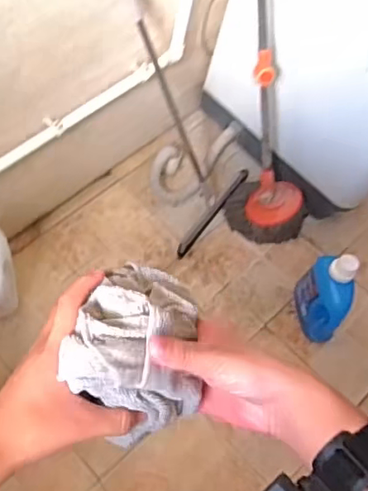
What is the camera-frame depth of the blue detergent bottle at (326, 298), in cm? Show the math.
Edges: (330, 255), (316, 343)
Actual span parallel to the image plane ≈ 22.9 cm
Span in the image = √((330 - 316)² + (343 - 255)²) = 89 px
Focal length ≈ 570 px
Depth = focal length × actual span / span in the image = 570 × 22.9 / 89 = 146.7 cm
